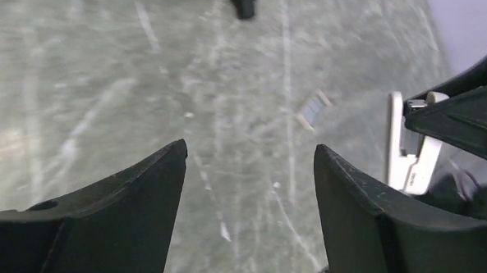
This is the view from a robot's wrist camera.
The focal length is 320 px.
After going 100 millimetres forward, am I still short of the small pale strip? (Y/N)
Y.
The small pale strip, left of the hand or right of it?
The answer is right.
